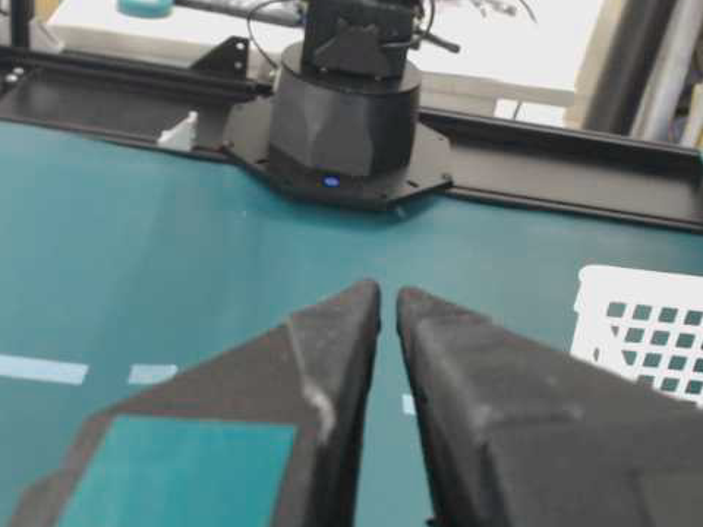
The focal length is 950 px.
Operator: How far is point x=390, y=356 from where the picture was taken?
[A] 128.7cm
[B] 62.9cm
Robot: [B]
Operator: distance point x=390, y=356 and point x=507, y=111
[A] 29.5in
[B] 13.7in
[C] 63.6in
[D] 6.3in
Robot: [A]
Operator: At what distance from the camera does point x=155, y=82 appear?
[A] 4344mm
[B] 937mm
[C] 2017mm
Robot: [B]
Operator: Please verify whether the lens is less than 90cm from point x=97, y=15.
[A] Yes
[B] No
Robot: [B]
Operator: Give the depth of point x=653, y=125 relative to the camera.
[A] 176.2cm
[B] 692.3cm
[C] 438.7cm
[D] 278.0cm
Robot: [D]
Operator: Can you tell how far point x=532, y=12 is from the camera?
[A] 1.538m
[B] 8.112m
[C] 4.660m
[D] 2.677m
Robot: [A]
